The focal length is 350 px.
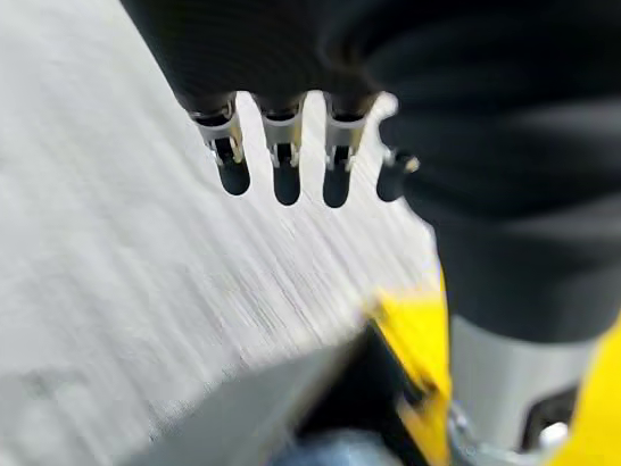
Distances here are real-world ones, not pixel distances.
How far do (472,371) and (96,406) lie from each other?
0.593 m

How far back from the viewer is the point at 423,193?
0.209ft

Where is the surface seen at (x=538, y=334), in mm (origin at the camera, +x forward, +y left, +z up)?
(68, -46, -21)

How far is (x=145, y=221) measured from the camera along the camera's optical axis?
667 mm

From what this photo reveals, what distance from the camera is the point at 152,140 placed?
74.0 centimetres

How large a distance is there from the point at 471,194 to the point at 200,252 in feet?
2.273

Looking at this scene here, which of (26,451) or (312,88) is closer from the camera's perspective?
(312,88)

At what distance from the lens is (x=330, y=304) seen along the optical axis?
2.813 feet

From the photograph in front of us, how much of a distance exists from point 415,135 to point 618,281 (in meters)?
0.041

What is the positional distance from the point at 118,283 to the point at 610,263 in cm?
65.9

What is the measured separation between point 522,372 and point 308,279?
774 millimetres

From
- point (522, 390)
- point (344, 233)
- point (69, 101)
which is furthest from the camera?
point (344, 233)

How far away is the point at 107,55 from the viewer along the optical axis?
75.5 centimetres

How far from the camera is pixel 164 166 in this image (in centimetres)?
73.4

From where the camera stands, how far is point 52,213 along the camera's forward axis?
1.927 ft

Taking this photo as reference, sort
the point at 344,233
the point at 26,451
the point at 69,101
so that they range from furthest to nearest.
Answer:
the point at 344,233, the point at 69,101, the point at 26,451

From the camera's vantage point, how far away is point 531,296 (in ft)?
0.201

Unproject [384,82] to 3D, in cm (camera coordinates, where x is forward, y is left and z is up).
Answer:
(6.2, -1.3, 2.6)

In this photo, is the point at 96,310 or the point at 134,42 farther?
the point at 134,42

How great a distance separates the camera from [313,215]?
941 mm

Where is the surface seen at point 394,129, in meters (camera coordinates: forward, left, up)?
(0.064, -0.015, 0.019)

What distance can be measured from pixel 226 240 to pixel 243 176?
59.0 centimetres

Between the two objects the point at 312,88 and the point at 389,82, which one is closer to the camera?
the point at 389,82
